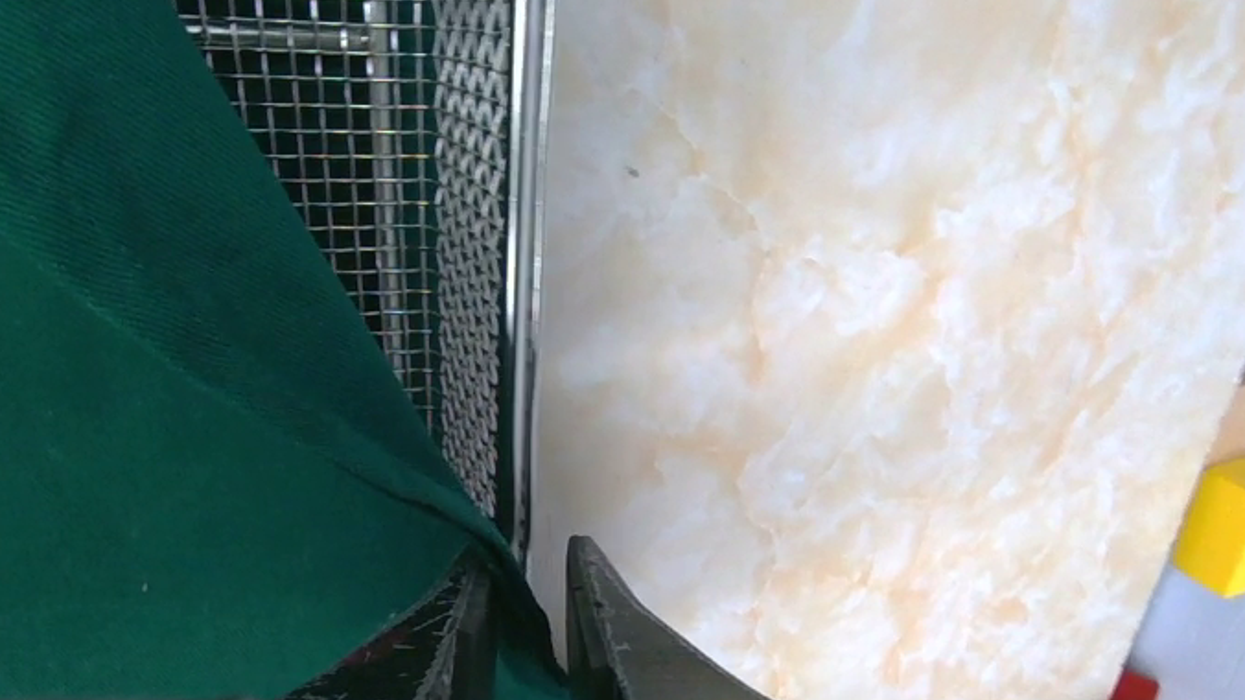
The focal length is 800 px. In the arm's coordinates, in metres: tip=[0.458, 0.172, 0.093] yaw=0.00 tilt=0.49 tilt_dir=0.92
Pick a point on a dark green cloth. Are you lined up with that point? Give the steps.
Dark green cloth: at (116, 492)
Going straight down, the gripper lands at: (453, 399)
Error right in the image: about -0.081 m
Error up in the image: about -0.009 m
Image right, in the arm's axes = (cos(yaw), sin(yaw)) = (cos(0.00), sin(0.00)) = (1.000, 0.000)
Image up, in the arm's axes = (-sin(yaw), cos(yaw)) = (0.000, 1.000)
Move = error right * image right + error up * image up = -0.081 * (1.000, 0.000) + (-0.009) * (0.000, 1.000) = (-0.081, -0.009) m
New position = tip + move = (0.458, 0.172) + (-0.081, -0.009) = (0.377, 0.163) m
Length of the move = sqrt((-0.081)^2 + (-0.009)^2) = 0.081 m
Lined up (within 0.02 m)? 0.081 >= 0.02, so no
